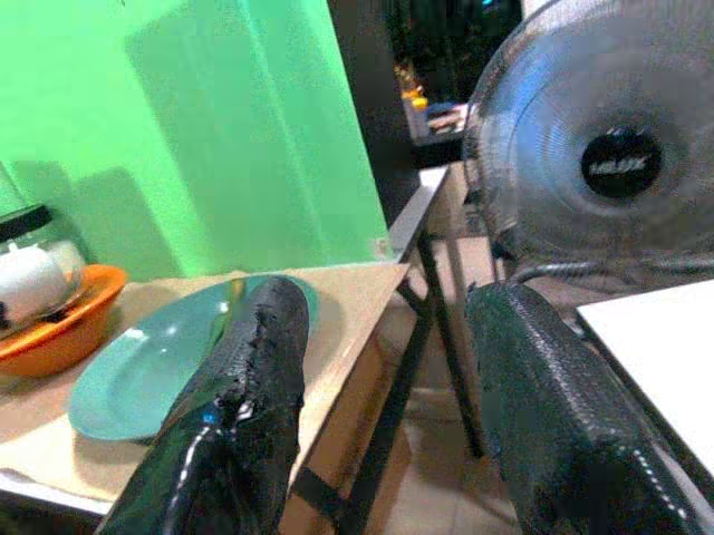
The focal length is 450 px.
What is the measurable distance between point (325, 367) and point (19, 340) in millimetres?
341

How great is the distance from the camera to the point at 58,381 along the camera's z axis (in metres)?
0.482

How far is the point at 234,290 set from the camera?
1.623 ft

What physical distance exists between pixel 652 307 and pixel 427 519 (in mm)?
815

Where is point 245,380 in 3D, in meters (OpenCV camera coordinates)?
(-0.016, 0.017, 0.066)

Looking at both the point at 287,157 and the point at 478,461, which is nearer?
the point at 287,157

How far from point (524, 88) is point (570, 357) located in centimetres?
62.3

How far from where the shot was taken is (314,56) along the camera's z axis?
0.436m

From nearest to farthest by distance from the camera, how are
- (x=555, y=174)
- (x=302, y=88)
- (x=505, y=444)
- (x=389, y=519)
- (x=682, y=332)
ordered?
(x=505, y=444) < (x=682, y=332) < (x=302, y=88) < (x=555, y=174) < (x=389, y=519)

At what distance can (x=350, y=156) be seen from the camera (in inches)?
18.45

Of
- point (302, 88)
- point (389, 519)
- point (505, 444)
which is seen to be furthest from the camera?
point (389, 519)

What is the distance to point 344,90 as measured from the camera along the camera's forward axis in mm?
440

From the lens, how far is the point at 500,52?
2.000 feet

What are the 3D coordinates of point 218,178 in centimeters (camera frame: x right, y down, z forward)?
(-16.9, -10.1, 54.7)

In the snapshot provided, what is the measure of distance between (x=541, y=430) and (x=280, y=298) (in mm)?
52

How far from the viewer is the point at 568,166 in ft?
2.015

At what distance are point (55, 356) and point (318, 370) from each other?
0.307 metres

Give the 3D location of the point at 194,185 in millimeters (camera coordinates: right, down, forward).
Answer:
(-204, -96, 566)

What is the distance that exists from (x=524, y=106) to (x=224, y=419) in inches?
25.54

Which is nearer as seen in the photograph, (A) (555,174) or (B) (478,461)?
(A) (555,174)

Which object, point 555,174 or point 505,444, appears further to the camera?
point 555,174

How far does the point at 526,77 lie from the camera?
0.600 m

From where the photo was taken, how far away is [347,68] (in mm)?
443
